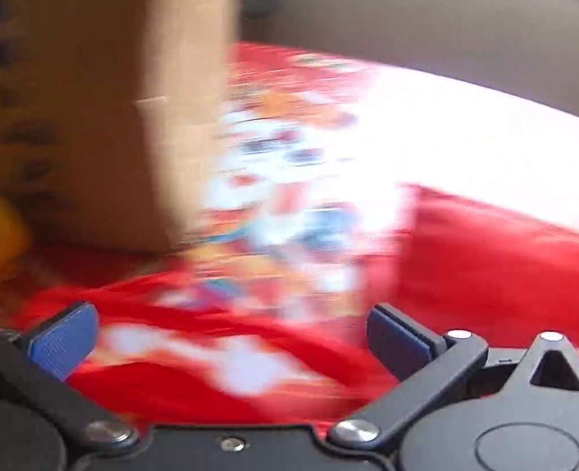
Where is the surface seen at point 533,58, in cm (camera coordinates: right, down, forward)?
(87.1, -58.3, 120.8)

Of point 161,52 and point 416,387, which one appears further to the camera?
point 161,52

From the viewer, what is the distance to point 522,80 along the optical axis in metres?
1.266

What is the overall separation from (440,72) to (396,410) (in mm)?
1465

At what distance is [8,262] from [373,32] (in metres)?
1.313

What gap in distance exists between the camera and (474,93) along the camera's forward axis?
63.2cm

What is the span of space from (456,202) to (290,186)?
0.155m

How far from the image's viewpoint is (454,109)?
57.3 centimetres

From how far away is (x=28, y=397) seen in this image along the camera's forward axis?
0.207 feet

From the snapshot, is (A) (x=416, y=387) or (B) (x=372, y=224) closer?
(A) (x=416, y=387)

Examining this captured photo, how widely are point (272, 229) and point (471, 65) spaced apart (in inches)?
49.72

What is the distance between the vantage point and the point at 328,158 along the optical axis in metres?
0.438

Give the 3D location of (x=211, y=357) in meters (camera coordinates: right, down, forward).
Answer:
(-0.047, 0.077, 0.256)

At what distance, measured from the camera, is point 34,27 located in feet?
0.552

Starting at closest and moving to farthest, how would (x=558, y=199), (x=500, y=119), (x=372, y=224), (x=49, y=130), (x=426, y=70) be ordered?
(x=49, y=130) → (x=372, y=224) → (x=558, y=199) → (x=500, y=119) → (x=426, y=70)

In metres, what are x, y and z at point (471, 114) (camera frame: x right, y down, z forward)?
(0.272, -0.170, 0.569)

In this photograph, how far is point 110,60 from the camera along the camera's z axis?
0.622ft

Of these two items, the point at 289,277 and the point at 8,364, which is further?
the point at 289,277

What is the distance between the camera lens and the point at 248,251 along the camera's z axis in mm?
329

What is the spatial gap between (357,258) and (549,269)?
16.0 centimetres

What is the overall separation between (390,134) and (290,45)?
3.286ft

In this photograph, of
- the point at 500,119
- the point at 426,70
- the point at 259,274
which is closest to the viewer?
the point at 259,274

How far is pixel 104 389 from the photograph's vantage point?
0.222m
